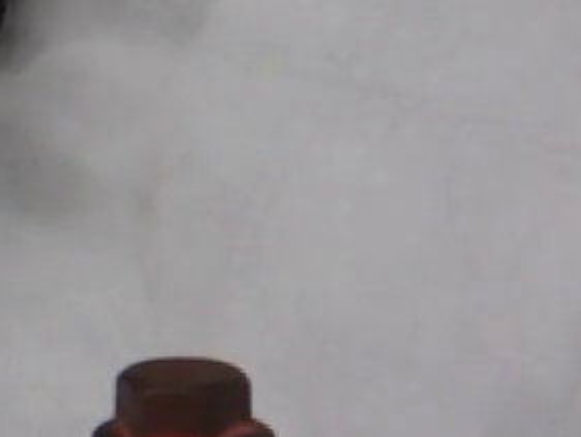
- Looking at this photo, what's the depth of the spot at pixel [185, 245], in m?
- 0.343m.
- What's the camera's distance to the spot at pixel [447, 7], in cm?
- 35.8cm.
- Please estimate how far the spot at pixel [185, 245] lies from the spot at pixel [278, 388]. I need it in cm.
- 5.8cm.
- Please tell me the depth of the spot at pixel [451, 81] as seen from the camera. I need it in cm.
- 35.2cm.
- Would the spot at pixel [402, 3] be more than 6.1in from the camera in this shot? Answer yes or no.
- Yes.
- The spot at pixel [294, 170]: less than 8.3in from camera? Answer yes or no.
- No.
